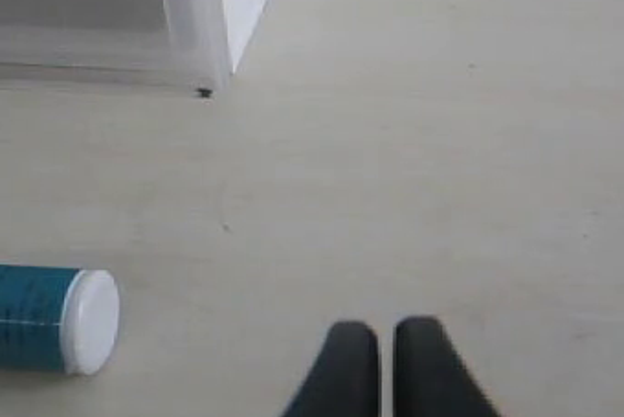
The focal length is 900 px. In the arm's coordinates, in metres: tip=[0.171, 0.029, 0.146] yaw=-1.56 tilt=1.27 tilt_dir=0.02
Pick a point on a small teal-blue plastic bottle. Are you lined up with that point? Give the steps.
Small teal-blue plastic bottle: at (0, 320)
Spot straight below the gripper: below the image
Offset right in the image ≈ -0.132 m
Offset up in the image ≈ 0.132 m
Image right, in the arm's axes = (cos(yaw), sin(yaw)) = (cos(-1.56), sin(-1.56)) = (0.011, -1.000)
Image up, in the arm's axes = (-sin(yaw), cos(yaw)) = (1.000, 0.011)
Move = offset right × image right + offset up × image up = -0.132 × (0.011, -1.000) + 0.132 × (1.000, 0.011) = (0.131, 0.133) m
New position = tip + move = (0.171, 0.029) + (0.131, 0.133) = (0.302, 0.162) m
Length of the move = √(0.131² + 0.133²) = 0.187 m
Lined up (within 0.02 m)? 0.187 ≥ 0.02, so no
